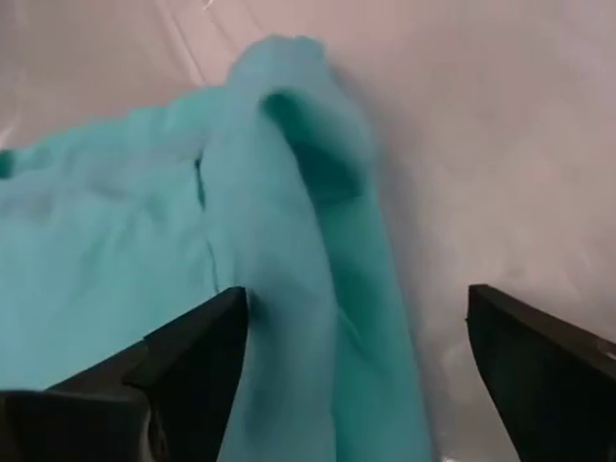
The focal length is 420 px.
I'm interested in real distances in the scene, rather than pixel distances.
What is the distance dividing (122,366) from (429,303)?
0.266ft

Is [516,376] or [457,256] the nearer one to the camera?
[516,376]

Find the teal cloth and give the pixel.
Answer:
[313, 257]

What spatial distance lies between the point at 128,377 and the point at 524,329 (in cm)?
7.1

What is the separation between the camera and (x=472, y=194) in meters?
0.116

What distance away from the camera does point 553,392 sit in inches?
2.78

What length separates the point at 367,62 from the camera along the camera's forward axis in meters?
0.143

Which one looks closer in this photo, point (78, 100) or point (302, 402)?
point (302, 402)

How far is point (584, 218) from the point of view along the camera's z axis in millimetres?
101

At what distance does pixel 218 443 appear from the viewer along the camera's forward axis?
0.086 metres

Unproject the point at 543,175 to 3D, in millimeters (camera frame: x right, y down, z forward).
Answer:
(62, -15, 108)

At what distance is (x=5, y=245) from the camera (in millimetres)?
173

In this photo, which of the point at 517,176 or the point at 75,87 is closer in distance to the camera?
the point at 517,176

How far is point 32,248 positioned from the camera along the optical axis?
168 millimetres

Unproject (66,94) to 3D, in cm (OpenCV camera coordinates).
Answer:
(-14.1, -8.0, 24.4)

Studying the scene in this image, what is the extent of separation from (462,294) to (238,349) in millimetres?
61

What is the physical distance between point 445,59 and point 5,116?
285 mm

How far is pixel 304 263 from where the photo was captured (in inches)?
4.58
